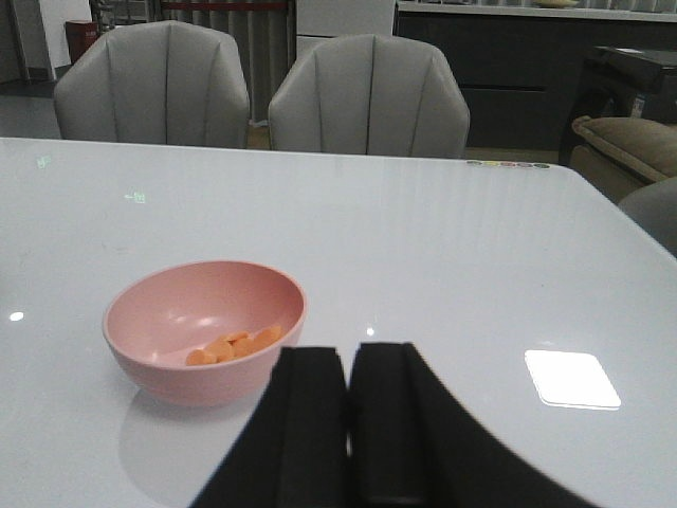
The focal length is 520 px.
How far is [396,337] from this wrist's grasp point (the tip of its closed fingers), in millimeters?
322

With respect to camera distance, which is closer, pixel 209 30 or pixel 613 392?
pixel 613 392

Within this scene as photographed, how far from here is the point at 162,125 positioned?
1.359 meters

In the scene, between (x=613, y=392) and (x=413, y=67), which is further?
(x=413, y=67)

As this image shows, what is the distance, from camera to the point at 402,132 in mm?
1270

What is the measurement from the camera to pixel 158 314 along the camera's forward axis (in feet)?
1.223

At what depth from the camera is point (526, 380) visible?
389 mm

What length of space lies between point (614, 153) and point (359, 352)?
1489 millimetres

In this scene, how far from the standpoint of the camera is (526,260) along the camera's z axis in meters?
0.566

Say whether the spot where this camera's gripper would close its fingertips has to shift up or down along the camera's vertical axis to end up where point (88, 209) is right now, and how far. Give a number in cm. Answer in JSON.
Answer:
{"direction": "up", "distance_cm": 7.3}

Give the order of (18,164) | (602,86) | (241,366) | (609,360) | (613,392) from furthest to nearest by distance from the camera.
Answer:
(602,86) > (18,164) > (609,360) > (613,392) > (241,366)

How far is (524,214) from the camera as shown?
687mm

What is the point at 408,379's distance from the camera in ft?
0.315

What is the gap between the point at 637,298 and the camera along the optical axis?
50.4cm

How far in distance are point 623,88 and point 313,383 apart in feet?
6.306

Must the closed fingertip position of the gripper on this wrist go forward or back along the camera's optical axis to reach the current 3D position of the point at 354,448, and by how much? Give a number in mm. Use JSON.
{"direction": "back", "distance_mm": 35}

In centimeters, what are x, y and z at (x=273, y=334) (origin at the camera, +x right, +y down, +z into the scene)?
(-4.6, 6.9, 38.4)

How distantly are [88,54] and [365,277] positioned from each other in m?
1.102

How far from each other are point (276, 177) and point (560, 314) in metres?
0.460

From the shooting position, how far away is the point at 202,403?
0.323 meters

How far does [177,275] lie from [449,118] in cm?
91.8

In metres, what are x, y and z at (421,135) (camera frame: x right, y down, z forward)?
(0.206, -0.253, 1.244)

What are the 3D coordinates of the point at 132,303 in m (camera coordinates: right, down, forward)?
(-0.144, 0.044, 0.373)

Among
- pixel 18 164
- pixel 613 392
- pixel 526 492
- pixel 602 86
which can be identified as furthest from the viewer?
pixel 602 86

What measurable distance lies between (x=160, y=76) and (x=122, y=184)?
704 millimetres

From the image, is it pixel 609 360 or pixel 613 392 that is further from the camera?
pixel 609 360

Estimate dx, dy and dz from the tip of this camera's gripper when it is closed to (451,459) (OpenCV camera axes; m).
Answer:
(0.013, -0.001, -0.042)
